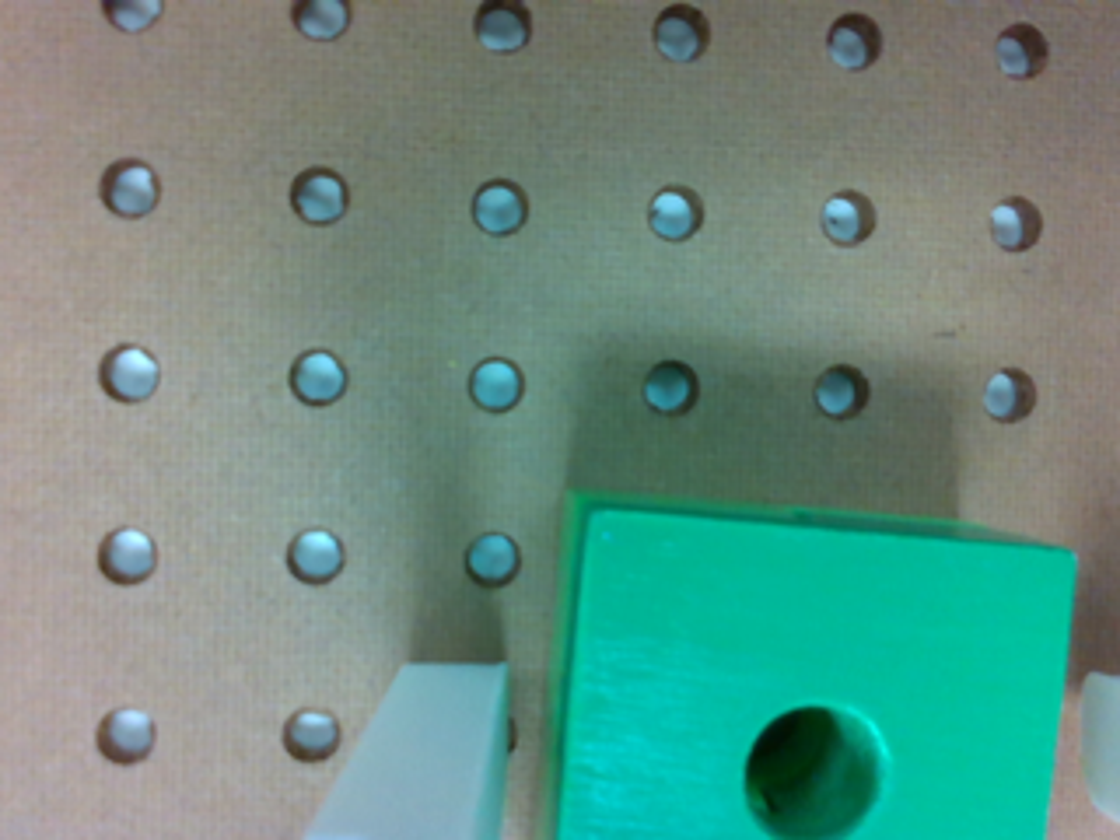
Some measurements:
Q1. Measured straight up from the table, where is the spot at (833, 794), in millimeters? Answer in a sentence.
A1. Its height is 24 mm.

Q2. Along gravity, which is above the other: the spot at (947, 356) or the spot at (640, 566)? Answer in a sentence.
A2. It's the spot at (640, 566).

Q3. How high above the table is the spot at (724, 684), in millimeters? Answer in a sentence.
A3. It's 31 mm up.

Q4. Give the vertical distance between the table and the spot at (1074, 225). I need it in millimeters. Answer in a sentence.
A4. Its height is 0 mm.

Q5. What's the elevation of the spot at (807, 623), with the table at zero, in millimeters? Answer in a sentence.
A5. It's 31 mm up.

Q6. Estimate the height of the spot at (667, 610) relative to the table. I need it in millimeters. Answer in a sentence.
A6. Its height is 31 mm.

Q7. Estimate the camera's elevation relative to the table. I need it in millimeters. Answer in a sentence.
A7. It's 154 mm up.

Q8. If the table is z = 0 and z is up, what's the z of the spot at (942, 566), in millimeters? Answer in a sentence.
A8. It's 31 mm up.

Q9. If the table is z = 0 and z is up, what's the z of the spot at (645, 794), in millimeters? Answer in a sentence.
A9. Its height is 31 mm.

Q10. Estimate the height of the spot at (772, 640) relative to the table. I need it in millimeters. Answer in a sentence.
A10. Its height is 31 mm.

